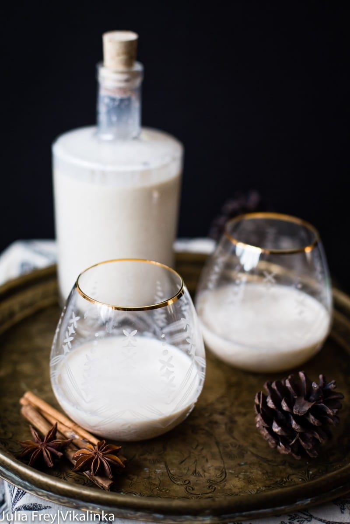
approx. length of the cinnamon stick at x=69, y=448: 3.0 in
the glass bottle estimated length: 7.8 in
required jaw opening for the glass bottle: 3.5 in
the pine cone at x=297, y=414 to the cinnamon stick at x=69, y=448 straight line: 5.3 in
